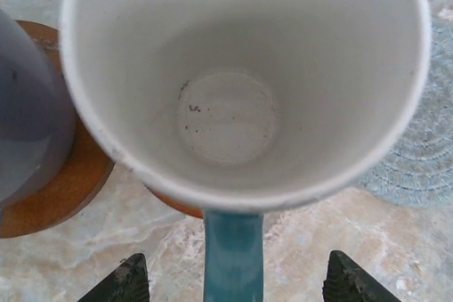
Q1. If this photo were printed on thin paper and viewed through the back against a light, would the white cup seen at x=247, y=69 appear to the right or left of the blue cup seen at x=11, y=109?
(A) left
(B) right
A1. (A) left

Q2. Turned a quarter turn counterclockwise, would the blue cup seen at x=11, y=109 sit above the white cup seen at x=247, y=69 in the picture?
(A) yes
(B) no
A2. (B) no

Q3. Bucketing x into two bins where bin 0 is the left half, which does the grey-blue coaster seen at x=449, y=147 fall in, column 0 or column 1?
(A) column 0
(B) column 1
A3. (B) column 1

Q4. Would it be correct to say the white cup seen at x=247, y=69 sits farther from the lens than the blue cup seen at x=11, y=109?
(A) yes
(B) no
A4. (A) yes

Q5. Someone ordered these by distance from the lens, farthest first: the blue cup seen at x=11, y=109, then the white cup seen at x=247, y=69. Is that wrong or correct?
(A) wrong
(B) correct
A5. (A) wrong

